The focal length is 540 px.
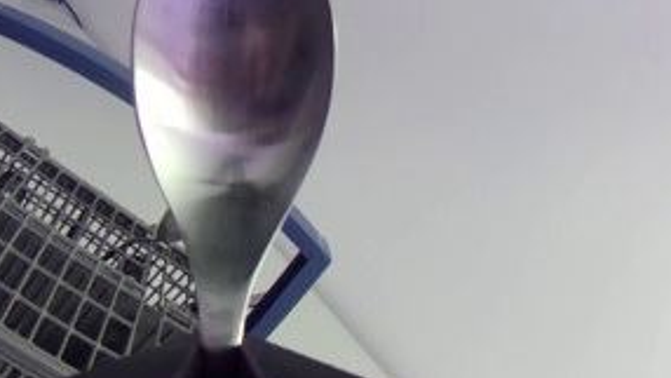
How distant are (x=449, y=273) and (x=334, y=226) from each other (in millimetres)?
179

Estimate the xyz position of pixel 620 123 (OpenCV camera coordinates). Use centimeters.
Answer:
(39.7, -8.9, 65.7)

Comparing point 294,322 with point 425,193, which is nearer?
point 294,322

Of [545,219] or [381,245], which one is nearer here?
[545,219]

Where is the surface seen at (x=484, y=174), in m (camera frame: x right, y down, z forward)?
(0.205, -0.020, 0.713)

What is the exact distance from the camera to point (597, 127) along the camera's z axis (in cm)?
66.6

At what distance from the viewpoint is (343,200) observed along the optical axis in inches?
30.19

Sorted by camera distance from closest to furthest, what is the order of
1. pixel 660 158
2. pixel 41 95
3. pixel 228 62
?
pixel 228 62 < pixel 41 95 < pixel 660 158

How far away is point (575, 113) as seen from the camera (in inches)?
26.57

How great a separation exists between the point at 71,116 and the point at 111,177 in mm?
113

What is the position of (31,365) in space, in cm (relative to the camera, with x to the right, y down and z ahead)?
(-12.1, 7.3, 18.3)

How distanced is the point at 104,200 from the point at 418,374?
1.900 ft

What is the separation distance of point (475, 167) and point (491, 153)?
3.0cm

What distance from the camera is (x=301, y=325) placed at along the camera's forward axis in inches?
25.95

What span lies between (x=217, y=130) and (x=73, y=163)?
51.9 centimetres

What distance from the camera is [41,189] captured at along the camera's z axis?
0.275 m

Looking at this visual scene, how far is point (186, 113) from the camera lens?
0.295 ft

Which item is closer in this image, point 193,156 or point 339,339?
point 193,156

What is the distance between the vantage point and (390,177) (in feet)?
2.455

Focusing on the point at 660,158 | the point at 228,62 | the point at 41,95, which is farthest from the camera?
the point at 660,158

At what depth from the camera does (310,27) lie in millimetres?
92

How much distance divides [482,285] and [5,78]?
68.0 cm

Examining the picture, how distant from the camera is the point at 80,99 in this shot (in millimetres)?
665
